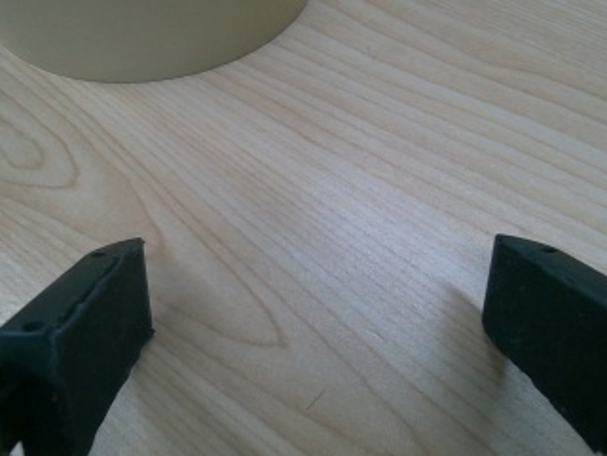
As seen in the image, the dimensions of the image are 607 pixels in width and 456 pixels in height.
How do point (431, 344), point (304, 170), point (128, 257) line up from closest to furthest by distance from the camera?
point (128, 257)
point (431, 344)
point (304, 170)

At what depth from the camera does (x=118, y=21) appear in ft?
0.39

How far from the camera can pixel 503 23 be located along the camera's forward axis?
6.29 inches

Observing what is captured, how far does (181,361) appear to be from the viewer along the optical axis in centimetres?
9.5

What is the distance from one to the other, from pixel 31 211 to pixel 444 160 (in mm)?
121

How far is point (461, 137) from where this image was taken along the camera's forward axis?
0.13m

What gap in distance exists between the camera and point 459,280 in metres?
0.11

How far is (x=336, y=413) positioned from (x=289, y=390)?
11 mm

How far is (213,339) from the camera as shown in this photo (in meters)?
0.10

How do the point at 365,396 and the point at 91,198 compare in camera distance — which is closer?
the point at 365,396

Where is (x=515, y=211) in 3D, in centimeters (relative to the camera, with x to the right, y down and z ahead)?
(5.9, -0.5, 11.9)

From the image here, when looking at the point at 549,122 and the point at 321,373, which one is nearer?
the point at 321,373

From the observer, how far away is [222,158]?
0.405 ft

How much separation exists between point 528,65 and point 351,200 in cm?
8.8

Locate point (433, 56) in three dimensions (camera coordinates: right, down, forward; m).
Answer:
(0.046, -0.061, 0.150)

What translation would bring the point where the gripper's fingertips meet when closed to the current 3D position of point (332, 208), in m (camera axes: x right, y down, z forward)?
(0.005, -0.012, 0.004)

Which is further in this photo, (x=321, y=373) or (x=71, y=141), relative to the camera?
(x=71, y=141)

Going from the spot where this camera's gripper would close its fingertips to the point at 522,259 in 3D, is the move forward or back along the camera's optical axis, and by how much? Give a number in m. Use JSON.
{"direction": "back", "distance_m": 0.034}

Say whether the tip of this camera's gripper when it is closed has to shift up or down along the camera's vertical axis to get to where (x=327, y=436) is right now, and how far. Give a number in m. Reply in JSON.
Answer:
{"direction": "down", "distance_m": 0.038}

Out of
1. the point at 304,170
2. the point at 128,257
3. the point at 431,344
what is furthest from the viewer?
the point at 304,170

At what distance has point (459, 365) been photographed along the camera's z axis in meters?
0.10

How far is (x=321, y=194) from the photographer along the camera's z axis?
11.9cm

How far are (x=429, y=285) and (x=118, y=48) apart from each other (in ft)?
0.38

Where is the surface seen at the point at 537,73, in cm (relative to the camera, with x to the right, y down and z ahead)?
(8.1, -5.4, 14.7)

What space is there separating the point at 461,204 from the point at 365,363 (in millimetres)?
54

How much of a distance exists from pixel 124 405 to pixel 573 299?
0.09m

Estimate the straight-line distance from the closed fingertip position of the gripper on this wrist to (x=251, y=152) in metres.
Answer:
0.04
